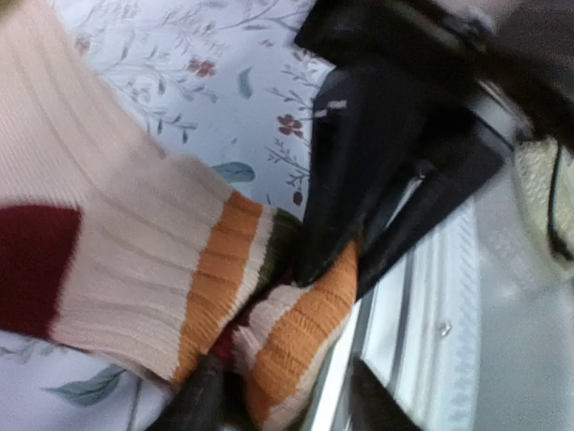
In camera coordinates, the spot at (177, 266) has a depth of 0.11 m.
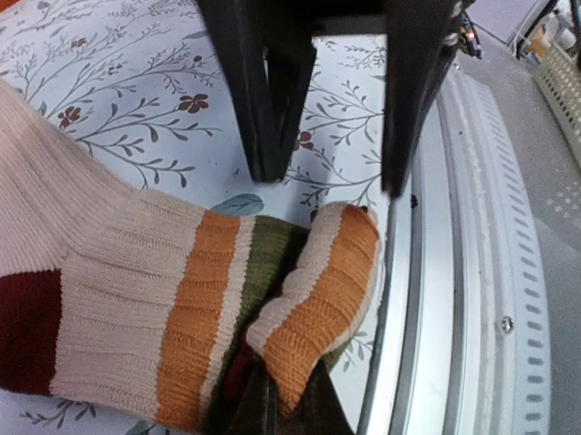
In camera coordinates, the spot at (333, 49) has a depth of 0.24 m.
